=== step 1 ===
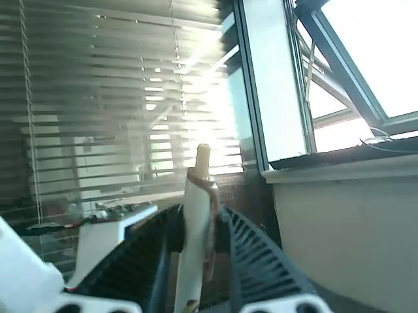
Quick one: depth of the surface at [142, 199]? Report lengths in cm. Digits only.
63.8

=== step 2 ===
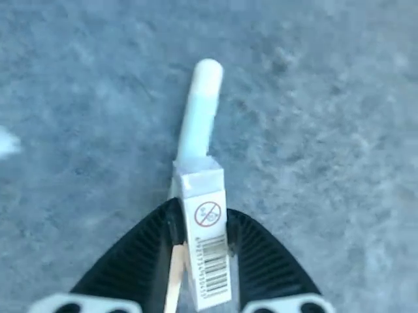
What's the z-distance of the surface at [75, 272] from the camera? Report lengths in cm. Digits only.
13.6

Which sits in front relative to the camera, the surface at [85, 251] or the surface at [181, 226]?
surface at [181, 226]

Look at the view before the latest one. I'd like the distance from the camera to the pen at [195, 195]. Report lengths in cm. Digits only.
11.6

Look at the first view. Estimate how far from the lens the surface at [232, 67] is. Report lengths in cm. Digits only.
78.4

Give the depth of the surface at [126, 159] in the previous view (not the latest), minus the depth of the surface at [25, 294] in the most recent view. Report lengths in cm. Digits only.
49.8

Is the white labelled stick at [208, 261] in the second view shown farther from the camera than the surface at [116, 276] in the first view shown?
yes

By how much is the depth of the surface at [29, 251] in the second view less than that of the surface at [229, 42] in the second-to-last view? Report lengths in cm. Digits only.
65.4

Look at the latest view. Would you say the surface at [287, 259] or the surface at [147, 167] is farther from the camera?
surface at [147, 167]

